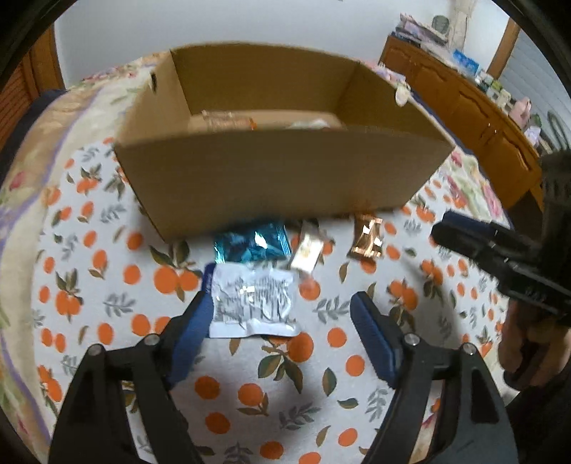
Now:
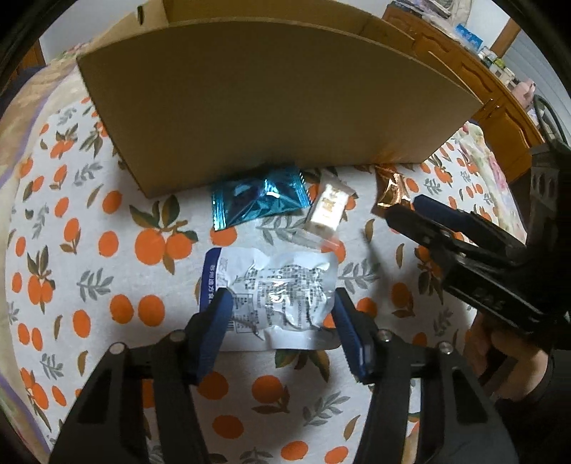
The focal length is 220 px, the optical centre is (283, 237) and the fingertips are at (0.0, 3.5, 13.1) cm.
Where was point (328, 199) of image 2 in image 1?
[305, 248]
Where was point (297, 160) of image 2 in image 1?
[284, 213]
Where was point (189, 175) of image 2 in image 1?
[197, 227]
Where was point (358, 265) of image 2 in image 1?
[331, 300]
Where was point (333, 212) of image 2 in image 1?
[309, 258]
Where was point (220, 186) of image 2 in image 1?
[221, 236]
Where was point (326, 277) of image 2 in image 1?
[302, 309]
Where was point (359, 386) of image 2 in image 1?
[330, 399]
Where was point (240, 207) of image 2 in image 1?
[236, 253]
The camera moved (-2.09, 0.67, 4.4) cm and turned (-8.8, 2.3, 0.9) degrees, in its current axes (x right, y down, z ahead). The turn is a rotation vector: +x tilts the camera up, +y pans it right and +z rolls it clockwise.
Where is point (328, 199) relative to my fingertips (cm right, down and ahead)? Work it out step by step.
In image 1: (305, 248)
Lens distortion: small
With the camera's turn undone = (305, 248) rotated by (8.8, -2.3, -0.9) degrees = (296, 214)
Parallax in x = 296 - 328 = -32 px
Pixels from centre = 296 - 283 = 13 px
Depth = (focal length · move right - pixels from centre · move ahead) / parallax = (220 · (-2.09) - 13 · 4.4) / (-32) = (-459.8 - 57.2) / (-32) = -517 / (-32) = 16.2 cm
Right of the camera = (x - centre x) · depth / focal length = (328 - 283) · 16.2 / 220 = 3.3 cm
Down from the camera = (y - centre y) · depth / focal length = (199 - 237) · 16.2 / 220 = -2.8 cm
From the fingertips = (right, down, depth) - fingertips = (3.3, -2.8, 16.2) - (0.0, 3.5, 13.1) = (3.3, -6.3, 3.1) cm
If I closed now, would that point be between the fingertips? no
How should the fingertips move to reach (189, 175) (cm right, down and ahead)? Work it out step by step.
In image 1: (197, 227)
Lens distortion: too large to triangulate
Depth by eye ≈ 13.9 cm
Right of the camera ≈ -6.6 cm
Down from the camera ≈ -4.3 cm
From the fingertips = (right, down, depth) - fingertips = (-6.6, -4.3, 13.9) - (0.0, 3.5, 13.1) = (-6.6, -7.8, 0.8) cm
If I closed now, would that point be between the fingertips? no
